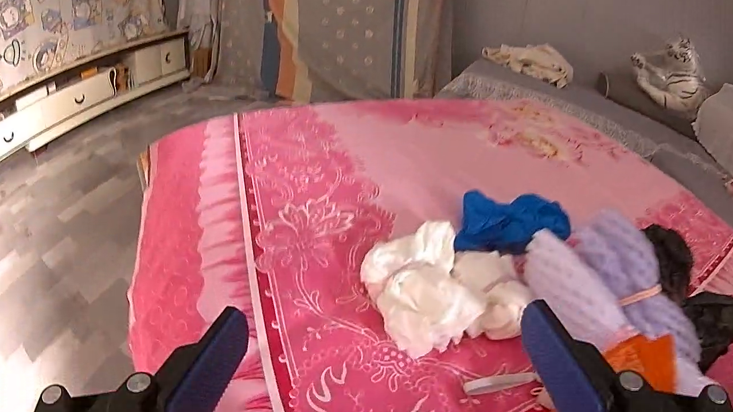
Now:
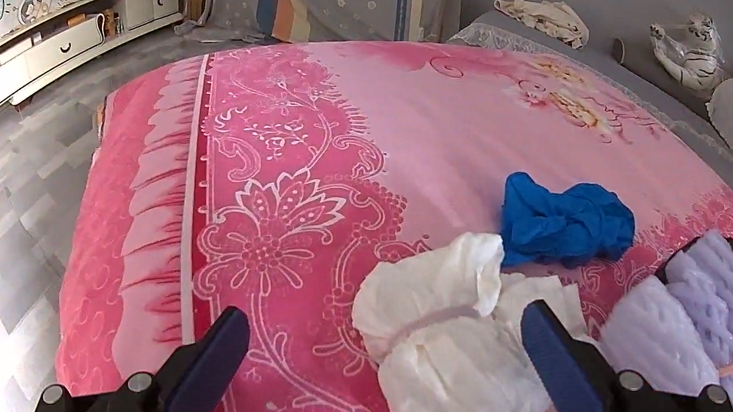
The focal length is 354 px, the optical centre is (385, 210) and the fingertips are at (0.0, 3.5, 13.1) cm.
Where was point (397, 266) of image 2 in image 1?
[387, 243]
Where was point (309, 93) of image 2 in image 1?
[322, 145]
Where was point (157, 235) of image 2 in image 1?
[225, 237]
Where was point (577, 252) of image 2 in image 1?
[517, 240]
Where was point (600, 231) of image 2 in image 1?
[533, 225]
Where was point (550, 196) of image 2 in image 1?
[498, 204]
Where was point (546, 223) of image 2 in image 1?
[487, 219]
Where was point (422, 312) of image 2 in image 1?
[401, 264]
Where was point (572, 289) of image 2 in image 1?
[507, 257]
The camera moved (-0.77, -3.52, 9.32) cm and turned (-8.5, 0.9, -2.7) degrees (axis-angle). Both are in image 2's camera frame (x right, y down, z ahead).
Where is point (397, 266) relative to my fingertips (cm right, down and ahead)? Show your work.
Same point in image 1: (387, 243)
Lens distortion: small
With the camera's turn undone = (387, 243) rotated by (8.5, -0.9, 2.7) degrees = (381, 190)
Disparity in y = 190 − 266 = -76 px
Pixels from centre = 190 − 210 = -20 px
Depth = (focal length × move down − pixels from centre × move ahead) ÷ disparity = (354 × (-3.52) − (-20) × 9.32) ÷ (-76) = (-1246.08 − (-186.4)) ÷ (-76) = -1059.68 ÷ (-76) = 13.9 cm
Right of the camera = (x − centre x) × depth ÷ focal length = (397 − 385) × 13.9 ÷ 354 = 0.5 cm
Down from the camera = (y − centre y) × depth ÷ focal length = (266 − 210) × 13.9 ÷ 354 = 2.2 cm
Offset = (right, down, depth) − fingertips = (0.5, 2.2, 13.9) − (0.0, 3.5, 13.1) = (0.5, -1.3, 0.8) cm
Between the fingers? maybe
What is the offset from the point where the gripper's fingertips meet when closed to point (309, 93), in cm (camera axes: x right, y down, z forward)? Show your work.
Same point in image 1: (322, 145)
Lens distortion: small
With the camera's turn undone = (322, 145) rotated by (8.5, -0.9, 2.7) degrees = (318, 85)
Disparity in x = 318 − 309 = 9 px, too small to triangulate
Estimated depth ≈ 29.1 cm
Right of the camera ≈ -6.6 cm
Down from the camera ≈ -10.2 cm
Offset = (right, down, depth) − fingertips = (-6.6, -10.2, 29.1) − (0.0, 3.5, 13.1) = (-6.6, -13.7, 16.0) cm
Between the fingers? no
